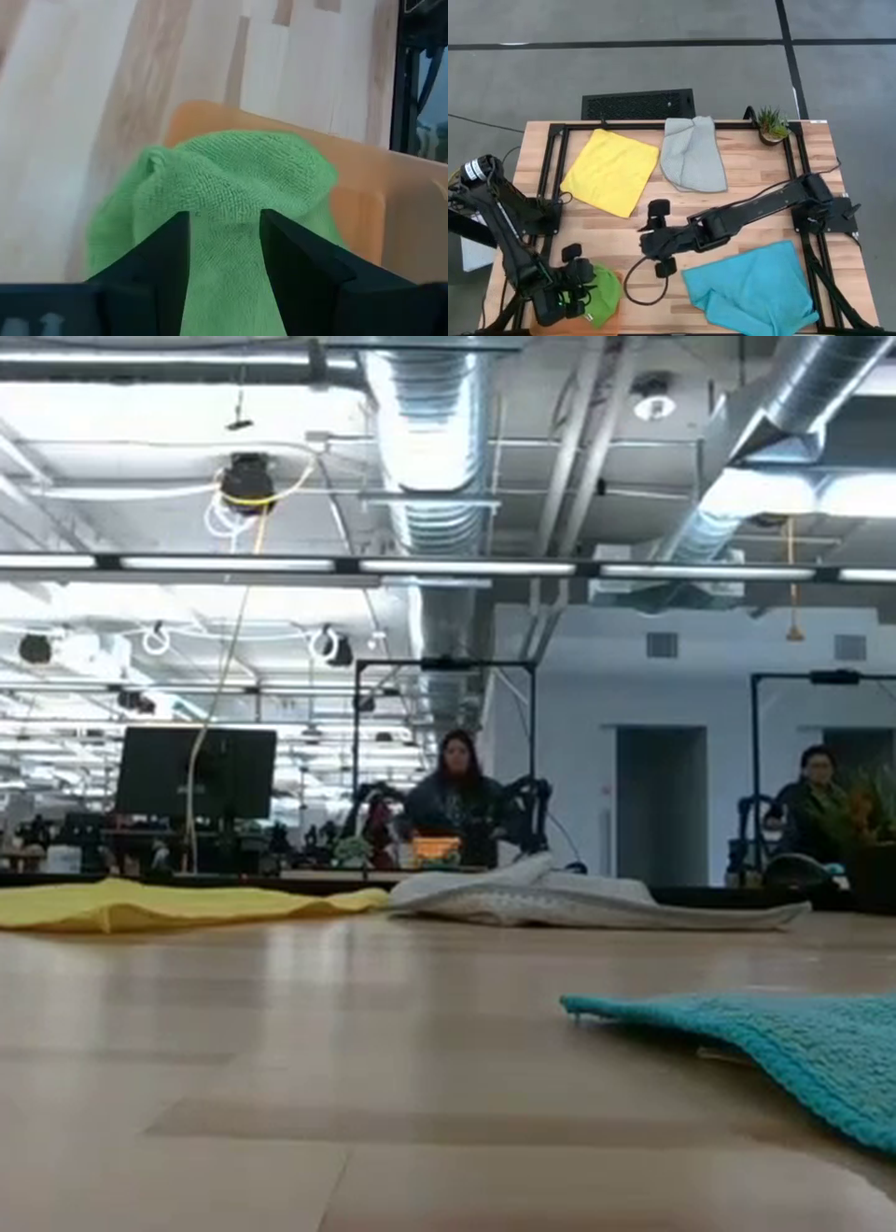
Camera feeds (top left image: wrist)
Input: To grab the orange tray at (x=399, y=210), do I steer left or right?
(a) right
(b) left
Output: a
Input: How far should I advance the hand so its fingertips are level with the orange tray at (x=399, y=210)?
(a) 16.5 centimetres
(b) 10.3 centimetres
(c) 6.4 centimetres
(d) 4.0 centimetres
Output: b
